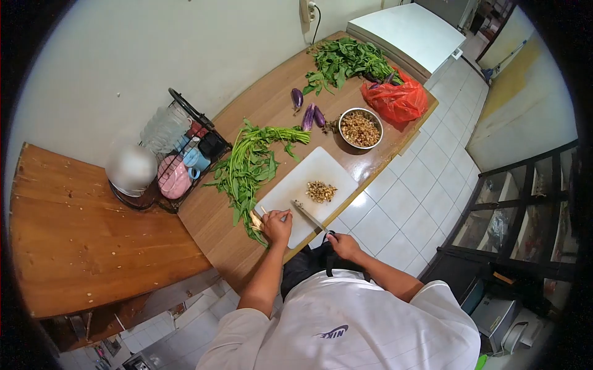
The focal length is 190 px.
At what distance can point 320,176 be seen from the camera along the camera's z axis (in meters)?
0.736

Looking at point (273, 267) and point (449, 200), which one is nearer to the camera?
point (273, 267)

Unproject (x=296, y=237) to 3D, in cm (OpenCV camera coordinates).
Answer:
(0.7, 16.6, 71.8)

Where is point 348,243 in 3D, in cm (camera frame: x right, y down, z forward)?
(17.8, 16.3, 59.4)

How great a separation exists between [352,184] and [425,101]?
0.518 meters

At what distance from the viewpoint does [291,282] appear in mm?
654

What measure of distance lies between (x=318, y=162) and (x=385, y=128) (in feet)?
1.111

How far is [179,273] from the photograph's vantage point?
544 mm

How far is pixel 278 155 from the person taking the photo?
76.9 centimetres

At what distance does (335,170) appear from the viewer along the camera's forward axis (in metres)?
0.737

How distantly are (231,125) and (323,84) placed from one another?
1.568 feet

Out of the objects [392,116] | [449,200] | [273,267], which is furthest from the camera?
[449,200]

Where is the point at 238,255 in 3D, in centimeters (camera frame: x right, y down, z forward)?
(-23.2, 25.7, 73.9)

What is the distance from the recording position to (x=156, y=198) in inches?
29.49

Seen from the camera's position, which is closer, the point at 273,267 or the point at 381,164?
the point at 273,267

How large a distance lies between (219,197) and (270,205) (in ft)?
0.751

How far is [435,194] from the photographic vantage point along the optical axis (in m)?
1.352

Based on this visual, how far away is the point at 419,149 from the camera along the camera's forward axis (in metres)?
1.398

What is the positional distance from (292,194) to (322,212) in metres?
0.135

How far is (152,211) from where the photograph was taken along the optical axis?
0.644 m

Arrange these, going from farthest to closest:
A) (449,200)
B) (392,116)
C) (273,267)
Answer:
(449,200) > (392,116) > (273,267)

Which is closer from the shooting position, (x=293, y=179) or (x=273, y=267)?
(x=273, y=267)

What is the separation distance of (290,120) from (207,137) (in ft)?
1.186
